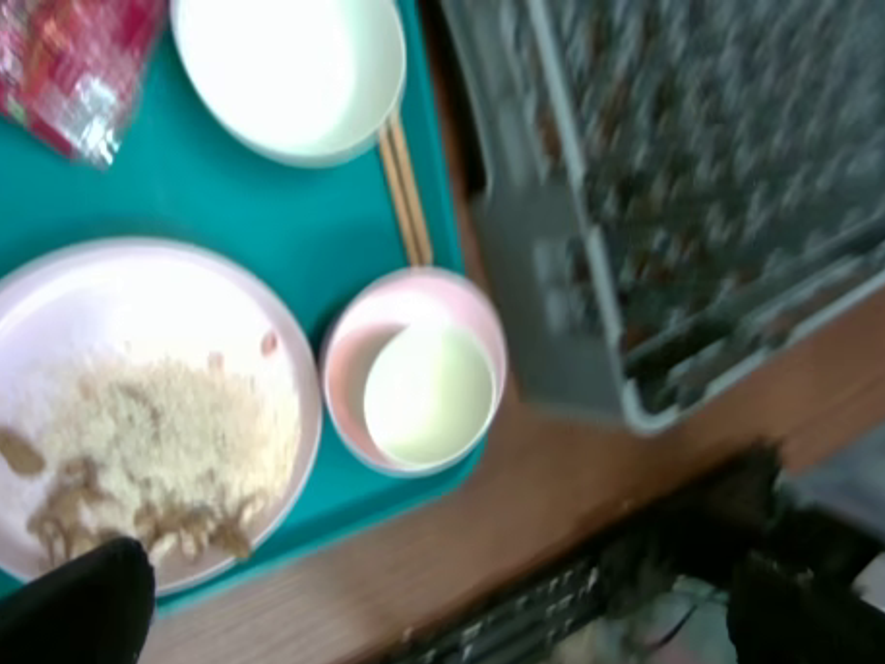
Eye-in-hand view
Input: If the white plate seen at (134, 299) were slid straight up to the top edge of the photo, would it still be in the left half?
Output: Yes.
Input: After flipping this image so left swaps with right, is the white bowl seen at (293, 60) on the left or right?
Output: Right.
